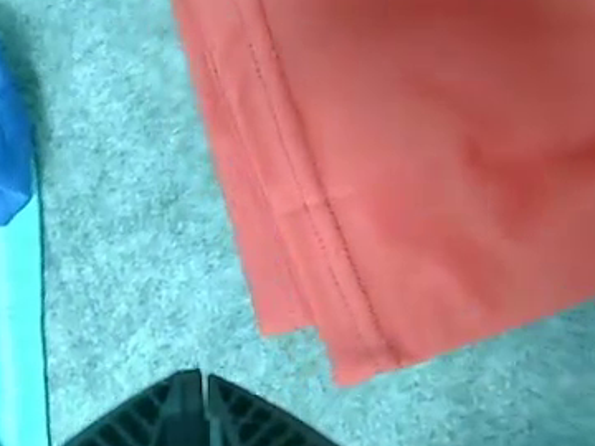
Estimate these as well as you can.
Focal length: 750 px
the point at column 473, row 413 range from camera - 21.1 centimeters
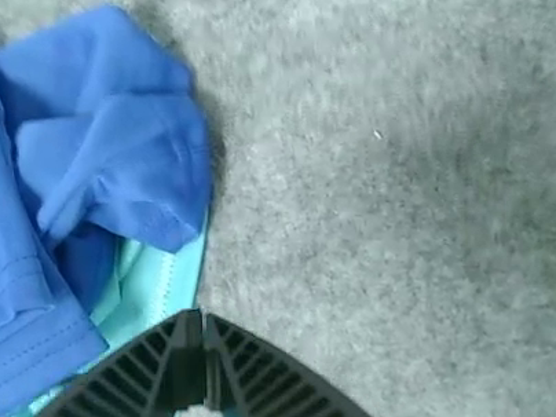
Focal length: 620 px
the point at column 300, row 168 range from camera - 18.2 centimeters
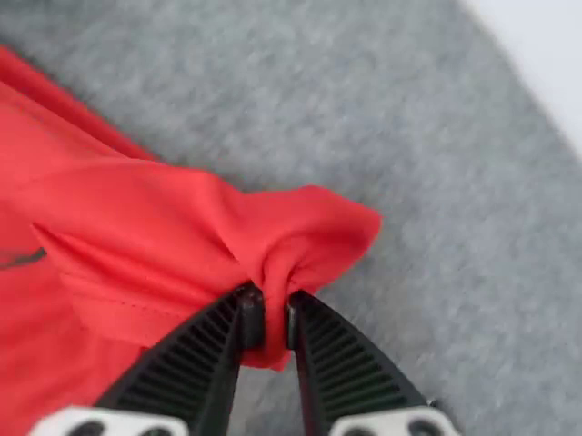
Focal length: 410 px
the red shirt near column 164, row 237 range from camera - 14.7 centimeters
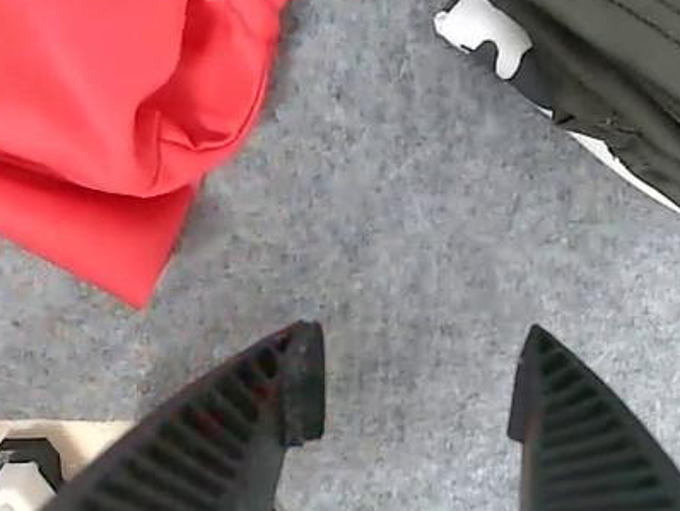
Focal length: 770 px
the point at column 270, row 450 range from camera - 11.4 centimeters
